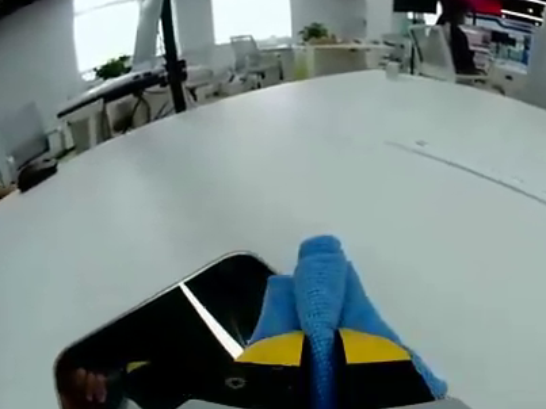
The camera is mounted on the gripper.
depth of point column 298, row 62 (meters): 3.629
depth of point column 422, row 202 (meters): 0.215
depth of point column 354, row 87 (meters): 0.639
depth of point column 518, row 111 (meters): 0.454
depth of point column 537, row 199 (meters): 0.191
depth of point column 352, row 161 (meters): 0.291
